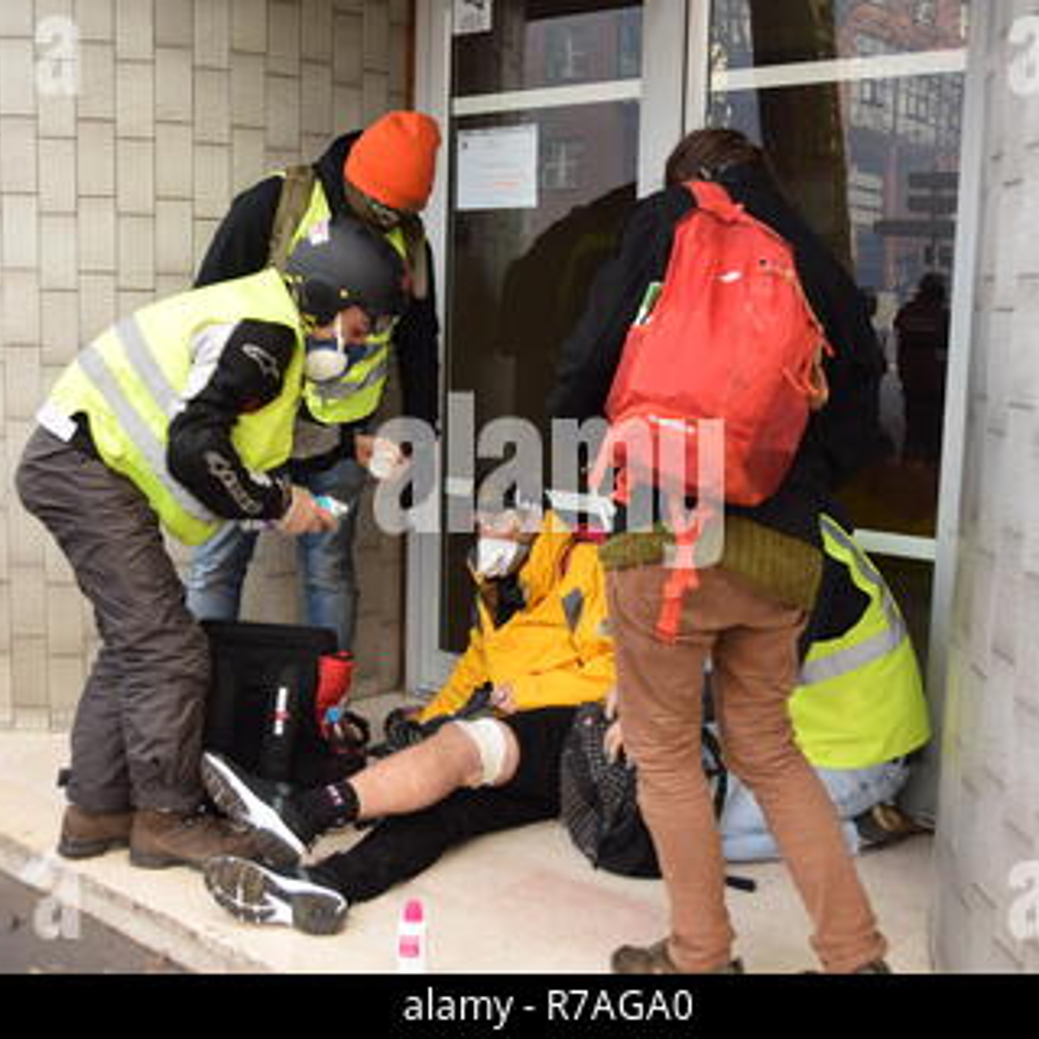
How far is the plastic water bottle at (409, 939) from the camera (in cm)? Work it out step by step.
Edge pixels: (412, 898), (412, 973)
Real span ≈ 14.4 cm
Span in pixels = 973 − 898 = 75 px
Focal length ≈ 1350 px
Distance = focal length × real span / span in pixels = 1350 × 14.4 / 75 = 259.2 cm
